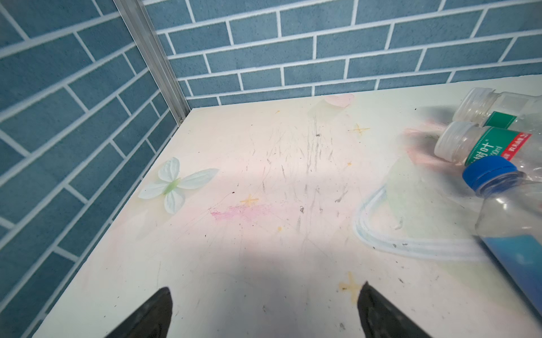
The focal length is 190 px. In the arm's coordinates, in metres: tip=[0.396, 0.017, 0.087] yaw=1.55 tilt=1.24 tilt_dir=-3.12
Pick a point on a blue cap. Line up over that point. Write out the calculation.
Blue cap: at (473, 175)
Going straight down, the gripper lands at: (276, 327)
Offset right in the image ~ 0.191 m
Offset up in the image ~ 0.096 m
Image right, in the arm's axes = (cos(yaw), sin(yaw)) = (cos(1.55), sin(1.55)) = (0.021, 1.000)
Image up, in the arm's axes = (-sin(yaw), cos(yaw)) = (-1.000, 0.021)
Move = offset right * image right + offset up * image up = 0.191 * (0.021, 1.000) + 0.096 * (-1.000, 0.021) = (-0.092, 0.193) m
Target = tip + move = (0.396, 0.017) + (-0.092, 0.193) = (0.304, 0.210) m
Length of the move = sqrt((-0.092)**2 + 0.193**2) = 0.214 m
Lined up already (within 0.02 m)? 0.214 >= 0.02, so no
